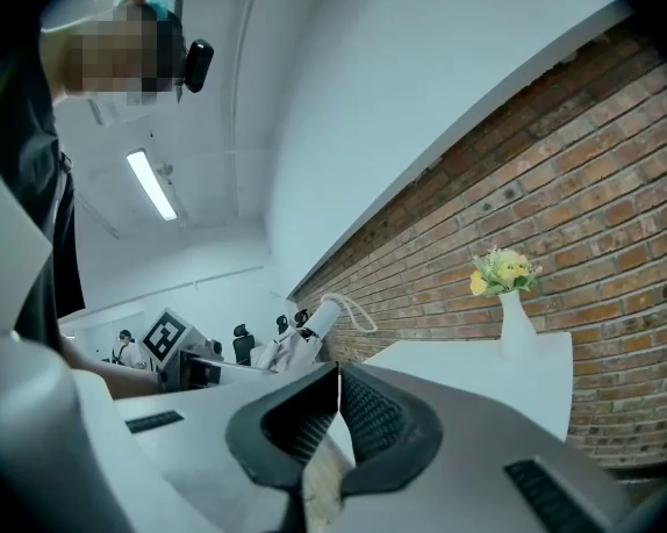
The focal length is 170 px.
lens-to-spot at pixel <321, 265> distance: 4.9 ft
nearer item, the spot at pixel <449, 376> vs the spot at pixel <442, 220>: the spot at pixel <449, 376>
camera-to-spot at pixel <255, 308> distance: 8.8 ft
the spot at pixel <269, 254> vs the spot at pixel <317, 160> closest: the spot at pixel <317, 160>
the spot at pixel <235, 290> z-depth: 8.8 ft
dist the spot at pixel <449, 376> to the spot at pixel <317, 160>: 4.1 ft
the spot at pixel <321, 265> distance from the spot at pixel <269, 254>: 6.2 ft
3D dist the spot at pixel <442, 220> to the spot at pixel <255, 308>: 9.3 ft
